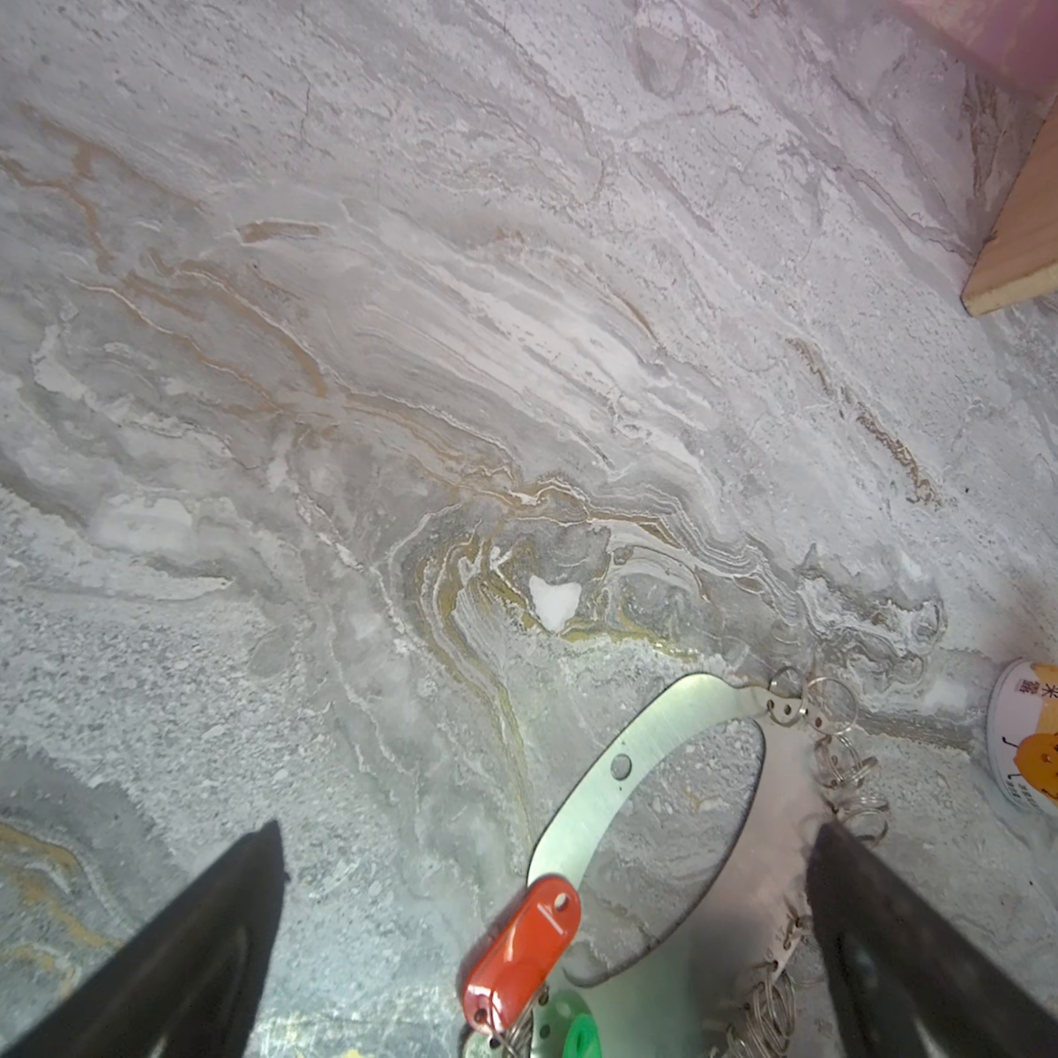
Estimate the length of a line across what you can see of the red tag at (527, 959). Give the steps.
True size ≈ 2.2 cm
Edge pixels: (496, 938), (549, 974)
Size in pixels = √((549 − 496)² + (974 − 938)²) = 64 px
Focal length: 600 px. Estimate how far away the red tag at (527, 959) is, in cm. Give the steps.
Depth = focal length × true size ÷ size in pixels = 600 × 2.2 ÷ 64 = 20.6 cm
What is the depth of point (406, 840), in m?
0.191
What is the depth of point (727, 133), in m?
0.271
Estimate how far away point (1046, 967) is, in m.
0.319
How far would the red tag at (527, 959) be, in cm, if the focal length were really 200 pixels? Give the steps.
Depth = focal length × true size ÷ size in pixels = 200 × 2.2 ÷ 64 = 6.9 cm
